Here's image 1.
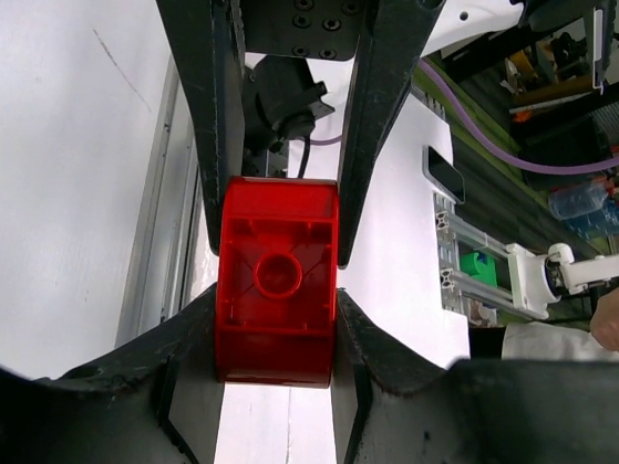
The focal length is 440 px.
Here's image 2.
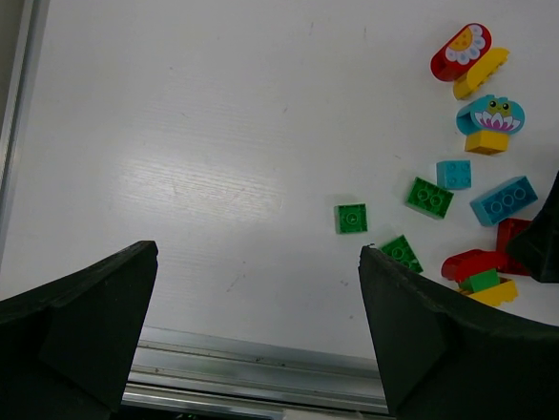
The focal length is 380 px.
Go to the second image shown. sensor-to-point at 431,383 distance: 8.3 centimeters
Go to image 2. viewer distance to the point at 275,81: 43.9 centimeters
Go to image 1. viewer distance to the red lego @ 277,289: 11.9 centimeters
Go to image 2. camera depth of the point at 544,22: 46.4 centimeters
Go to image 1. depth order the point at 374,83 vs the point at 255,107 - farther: The point at 255,107
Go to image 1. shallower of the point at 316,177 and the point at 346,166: The point at 346,166
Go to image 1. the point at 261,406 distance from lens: 47.6 centimeters
